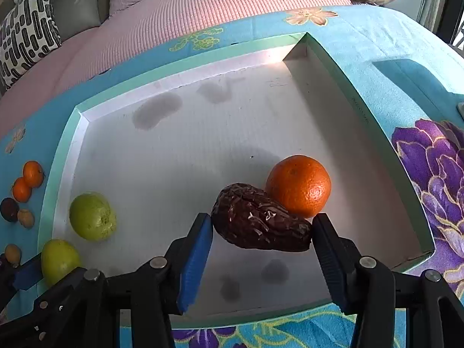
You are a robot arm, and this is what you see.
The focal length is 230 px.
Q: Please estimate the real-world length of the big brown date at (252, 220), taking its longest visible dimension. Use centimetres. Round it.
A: Probably 5 cm.
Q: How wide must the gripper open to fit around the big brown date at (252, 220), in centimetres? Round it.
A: Best guess: 3 cm.
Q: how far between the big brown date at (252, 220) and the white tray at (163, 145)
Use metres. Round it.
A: Best guess: 0.13 m.
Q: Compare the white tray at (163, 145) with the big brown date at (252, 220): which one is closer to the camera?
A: Pretty sure it's the big brown date.
